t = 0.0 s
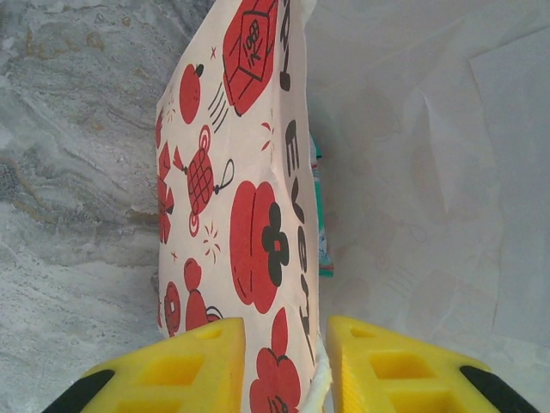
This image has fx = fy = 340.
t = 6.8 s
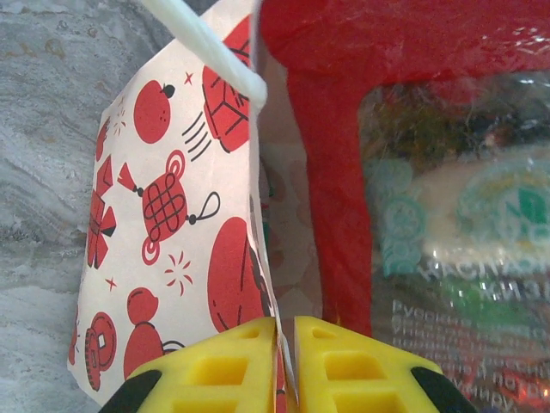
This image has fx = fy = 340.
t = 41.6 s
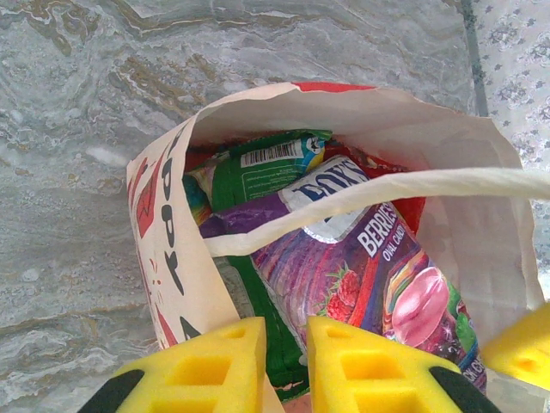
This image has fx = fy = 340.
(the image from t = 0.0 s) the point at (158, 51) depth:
12 in.
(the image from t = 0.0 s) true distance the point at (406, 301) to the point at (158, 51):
13 in.
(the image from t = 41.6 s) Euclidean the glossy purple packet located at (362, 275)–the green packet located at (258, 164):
3 in.
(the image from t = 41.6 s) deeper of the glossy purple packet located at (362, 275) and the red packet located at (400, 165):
The red packet.
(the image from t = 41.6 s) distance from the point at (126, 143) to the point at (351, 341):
12 in.
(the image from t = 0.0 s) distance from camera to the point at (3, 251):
10 in.
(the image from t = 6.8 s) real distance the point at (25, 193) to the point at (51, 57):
4 in.
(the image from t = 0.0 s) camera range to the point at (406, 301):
12 in.
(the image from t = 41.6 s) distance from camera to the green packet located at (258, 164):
7 in.
